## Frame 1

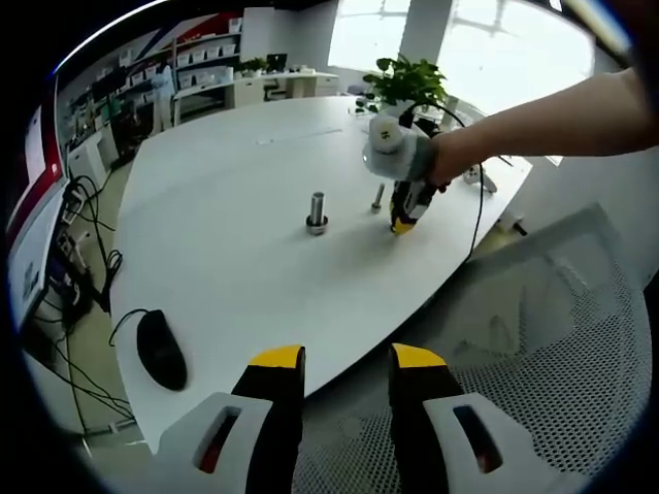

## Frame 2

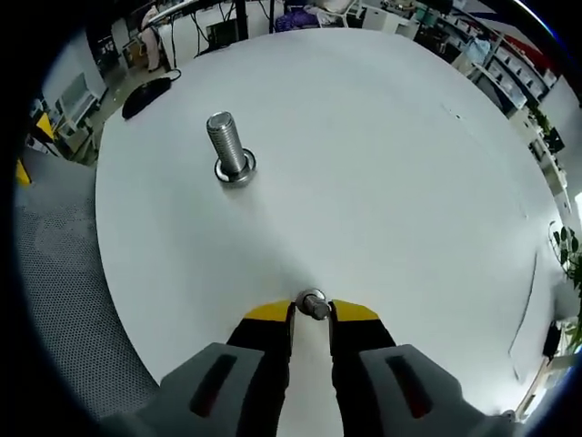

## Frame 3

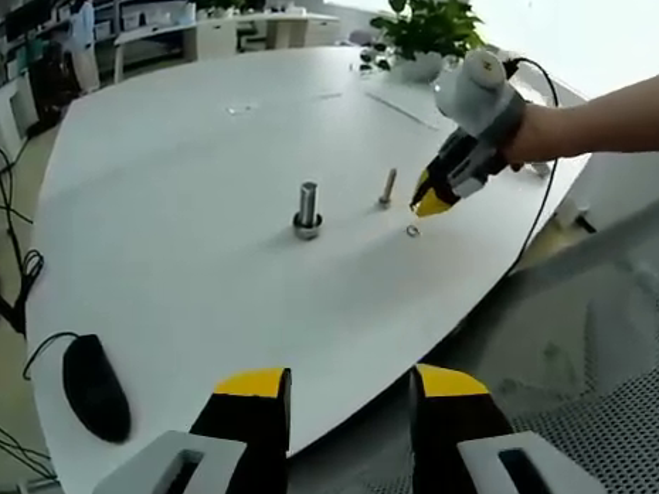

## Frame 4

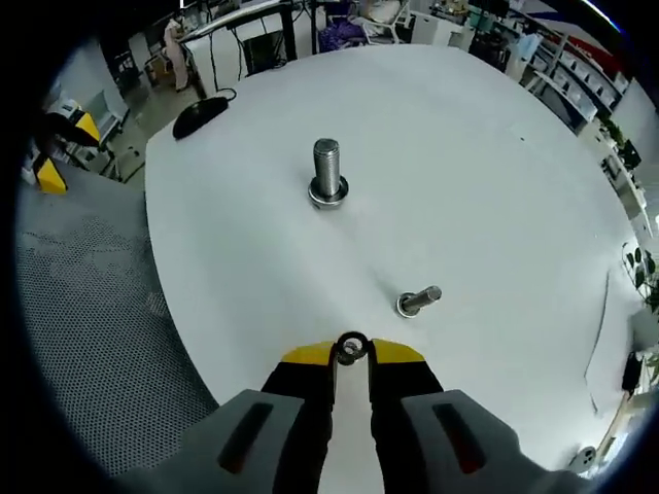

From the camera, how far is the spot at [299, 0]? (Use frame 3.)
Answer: approx. 354cm
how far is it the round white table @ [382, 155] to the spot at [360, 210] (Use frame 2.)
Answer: approx. 7cm
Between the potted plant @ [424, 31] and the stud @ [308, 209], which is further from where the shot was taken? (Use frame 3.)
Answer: the potted plant
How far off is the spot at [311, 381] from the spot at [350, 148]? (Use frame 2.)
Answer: approx. 21cm
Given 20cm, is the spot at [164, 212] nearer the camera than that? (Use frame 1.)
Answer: no
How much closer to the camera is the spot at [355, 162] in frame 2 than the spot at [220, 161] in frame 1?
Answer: 32cm
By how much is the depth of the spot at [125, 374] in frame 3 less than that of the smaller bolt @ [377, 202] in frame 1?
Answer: 16cm
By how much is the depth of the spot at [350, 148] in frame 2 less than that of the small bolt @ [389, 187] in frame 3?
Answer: 21cm
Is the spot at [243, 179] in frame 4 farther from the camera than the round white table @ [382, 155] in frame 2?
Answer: yes
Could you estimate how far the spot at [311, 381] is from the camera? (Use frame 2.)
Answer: approx. 11cm
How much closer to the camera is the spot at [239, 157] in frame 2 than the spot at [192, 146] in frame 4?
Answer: 11cm
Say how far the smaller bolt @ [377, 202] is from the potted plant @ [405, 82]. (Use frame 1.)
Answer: approx. 79cm
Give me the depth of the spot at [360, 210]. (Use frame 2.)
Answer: approx. 16cm
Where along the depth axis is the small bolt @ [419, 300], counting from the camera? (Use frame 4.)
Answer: approx. 12cm
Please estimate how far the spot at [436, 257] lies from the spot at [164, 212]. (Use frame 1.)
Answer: approx. 54cm
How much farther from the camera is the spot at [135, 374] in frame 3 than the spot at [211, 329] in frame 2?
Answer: 11cm
